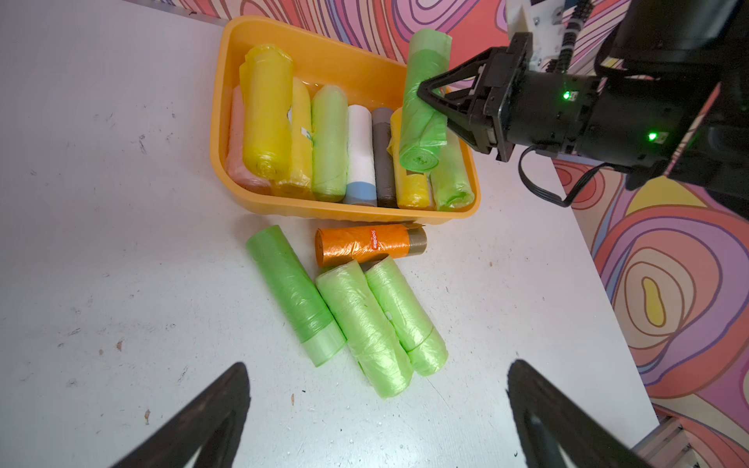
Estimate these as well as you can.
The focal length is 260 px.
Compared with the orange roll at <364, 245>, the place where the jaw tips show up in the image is lower.
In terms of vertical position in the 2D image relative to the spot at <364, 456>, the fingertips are further up.
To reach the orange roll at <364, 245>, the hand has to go left.
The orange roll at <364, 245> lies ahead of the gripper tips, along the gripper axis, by 22 cm.
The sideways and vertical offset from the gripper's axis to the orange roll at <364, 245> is 1 cm to the left and 7 cm down.
